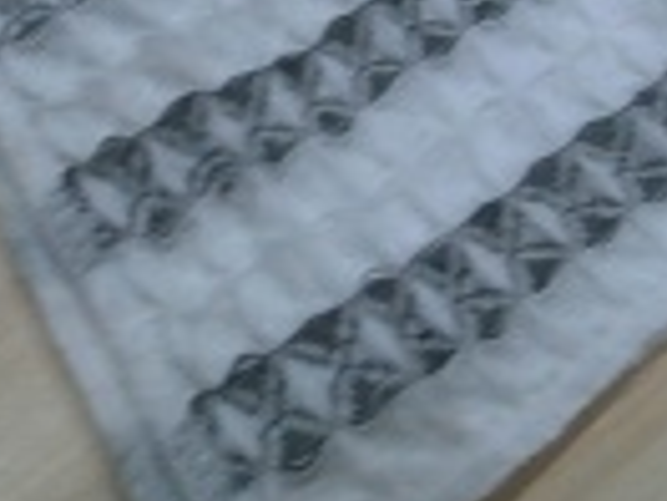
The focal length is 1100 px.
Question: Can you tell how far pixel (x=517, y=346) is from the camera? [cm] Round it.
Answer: 14 cm

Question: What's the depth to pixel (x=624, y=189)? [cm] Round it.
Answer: 15 cm

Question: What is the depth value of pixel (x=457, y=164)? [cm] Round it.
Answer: 15 cm

